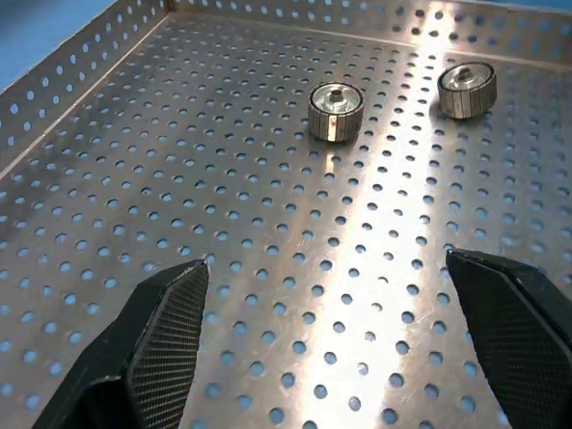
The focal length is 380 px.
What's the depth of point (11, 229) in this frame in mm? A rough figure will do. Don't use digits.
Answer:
Two hundred forty-two millimetres
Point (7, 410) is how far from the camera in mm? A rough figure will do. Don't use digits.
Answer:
One hundred seventy-seven millimetres
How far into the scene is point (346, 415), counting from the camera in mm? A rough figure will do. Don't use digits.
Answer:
One hundred sixty-seven millimetres
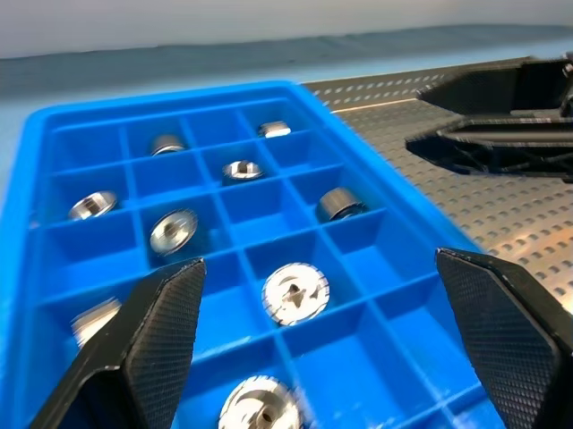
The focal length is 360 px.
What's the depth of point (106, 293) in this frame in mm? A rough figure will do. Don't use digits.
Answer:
One hundred seventy-eight millimetres
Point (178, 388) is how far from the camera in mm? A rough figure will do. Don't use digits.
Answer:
Seventy-seven millimetres
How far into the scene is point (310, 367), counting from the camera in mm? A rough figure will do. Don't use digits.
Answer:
One hundred ninety millimetres
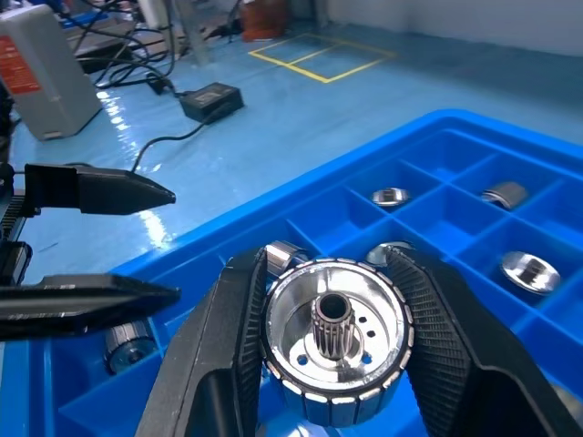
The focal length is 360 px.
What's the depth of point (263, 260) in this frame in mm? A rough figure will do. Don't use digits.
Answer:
Ninety-seven millimetres
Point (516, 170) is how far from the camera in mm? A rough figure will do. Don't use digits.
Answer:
Two hundred forty-seven millimetres
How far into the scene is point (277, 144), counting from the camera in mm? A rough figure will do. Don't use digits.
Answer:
Four hundred fifty-five millimetres
